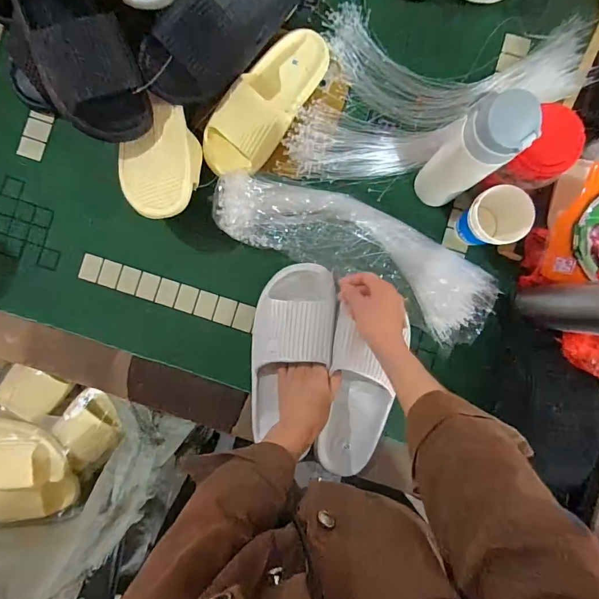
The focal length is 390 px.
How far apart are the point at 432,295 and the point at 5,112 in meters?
0.71

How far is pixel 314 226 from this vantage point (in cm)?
57.7

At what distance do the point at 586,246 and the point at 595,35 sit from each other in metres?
0.36

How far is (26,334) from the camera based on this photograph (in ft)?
2.07

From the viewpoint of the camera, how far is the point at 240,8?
51.8 cm

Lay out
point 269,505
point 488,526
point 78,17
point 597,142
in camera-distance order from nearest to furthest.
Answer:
point 488,526 → point 269,505 → point 78,17 → point 597,142

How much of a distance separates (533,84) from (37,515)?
1091 mm

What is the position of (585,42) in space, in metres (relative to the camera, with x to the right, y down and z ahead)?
(0.433, -0.389, 0.587)

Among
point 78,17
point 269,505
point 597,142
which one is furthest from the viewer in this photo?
point 597,142

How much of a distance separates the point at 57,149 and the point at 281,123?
0.35m

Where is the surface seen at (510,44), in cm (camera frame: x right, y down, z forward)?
(31.8, -38.5, 58.5)

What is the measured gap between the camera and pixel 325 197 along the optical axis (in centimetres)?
56.4

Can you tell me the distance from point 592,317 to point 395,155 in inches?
13.02

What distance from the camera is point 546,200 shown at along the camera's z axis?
0.55 meters

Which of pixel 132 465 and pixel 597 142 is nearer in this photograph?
pixel 597 142

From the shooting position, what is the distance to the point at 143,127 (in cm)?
53.1

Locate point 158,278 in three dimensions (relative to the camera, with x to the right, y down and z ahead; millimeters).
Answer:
(-218, -33, 603)

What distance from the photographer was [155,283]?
602 mm

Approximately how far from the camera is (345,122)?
588 millimetres

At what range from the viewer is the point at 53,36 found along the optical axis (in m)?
0.47

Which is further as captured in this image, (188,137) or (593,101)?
(593,101)

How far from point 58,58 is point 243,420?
53.5 cm
